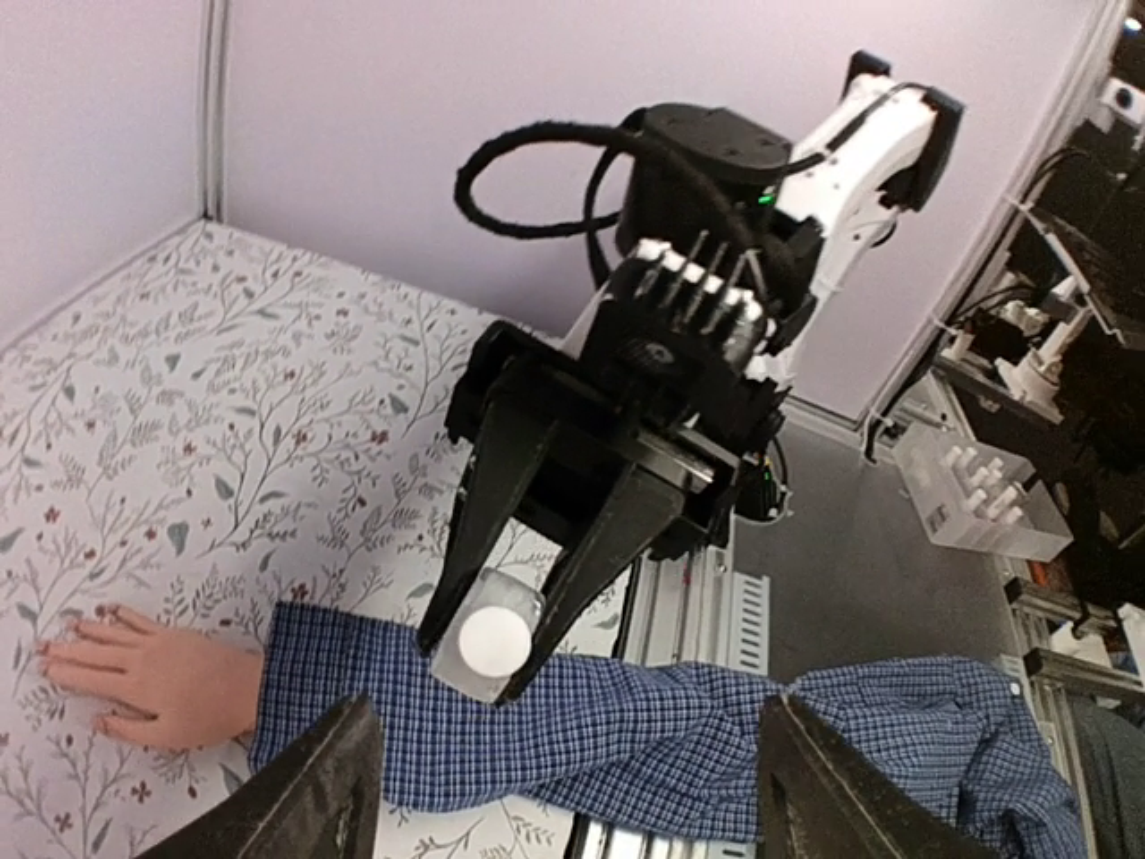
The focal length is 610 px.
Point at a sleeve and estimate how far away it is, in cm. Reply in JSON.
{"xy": [610, 741], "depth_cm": 33.8}
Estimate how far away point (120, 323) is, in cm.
55.8
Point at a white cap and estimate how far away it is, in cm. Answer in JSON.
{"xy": [494, 639], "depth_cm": 12.4}
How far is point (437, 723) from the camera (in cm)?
33.5
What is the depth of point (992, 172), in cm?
55.0
